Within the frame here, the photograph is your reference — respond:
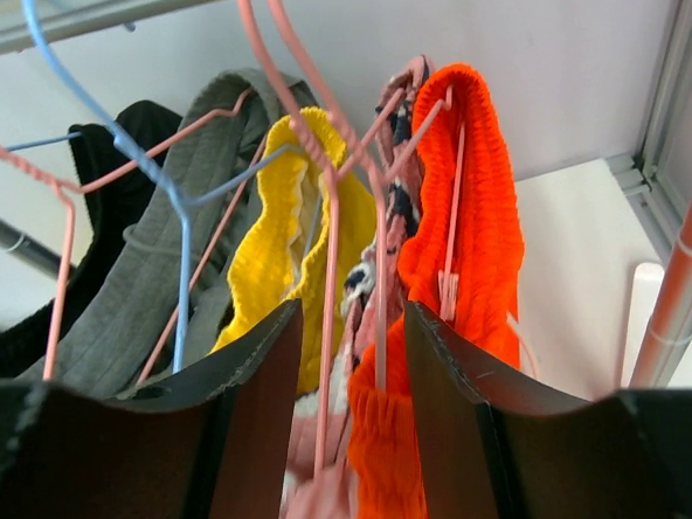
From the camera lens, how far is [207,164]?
14.61 inches

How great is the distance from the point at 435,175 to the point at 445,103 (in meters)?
0.048

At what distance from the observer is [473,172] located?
294mm

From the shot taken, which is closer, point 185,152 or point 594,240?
point 185,152

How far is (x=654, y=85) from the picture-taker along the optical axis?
20.81 inches

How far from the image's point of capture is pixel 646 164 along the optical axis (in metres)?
0.600

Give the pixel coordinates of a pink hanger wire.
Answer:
(330, 265)

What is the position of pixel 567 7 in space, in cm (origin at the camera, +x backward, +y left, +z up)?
(-45.2, -22.8, 25.9)

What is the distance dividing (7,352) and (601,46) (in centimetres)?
62.6

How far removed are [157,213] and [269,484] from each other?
0.304 m

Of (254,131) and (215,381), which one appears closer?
(215,381)

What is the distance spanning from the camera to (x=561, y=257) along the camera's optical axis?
59.3 cm

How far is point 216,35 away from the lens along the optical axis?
0.446 meters

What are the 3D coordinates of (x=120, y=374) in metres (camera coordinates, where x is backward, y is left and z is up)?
(-0.317, 0.161, -0.083)

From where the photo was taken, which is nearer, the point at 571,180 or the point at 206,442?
the point at 206,442

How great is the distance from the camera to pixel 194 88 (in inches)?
19.18

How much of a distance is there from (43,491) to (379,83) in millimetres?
525

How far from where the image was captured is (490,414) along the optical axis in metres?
0.062
